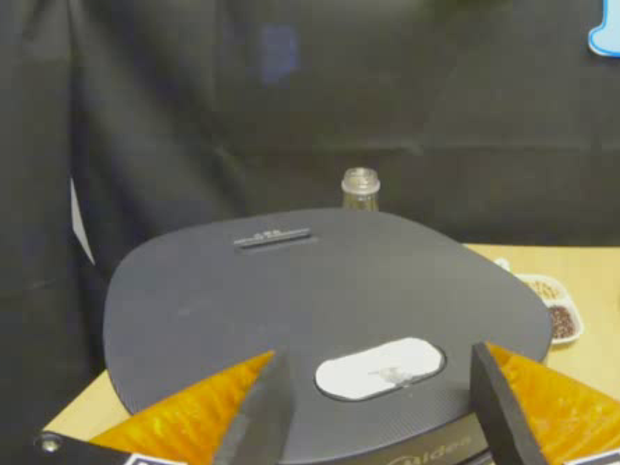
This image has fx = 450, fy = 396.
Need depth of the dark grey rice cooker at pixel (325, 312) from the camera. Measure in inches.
Around 8.4 in
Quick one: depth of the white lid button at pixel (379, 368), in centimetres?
Around 17.6 cm
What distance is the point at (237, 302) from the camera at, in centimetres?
Around 22.2 cm
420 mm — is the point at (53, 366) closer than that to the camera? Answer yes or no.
No
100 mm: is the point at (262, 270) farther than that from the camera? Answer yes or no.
Yes
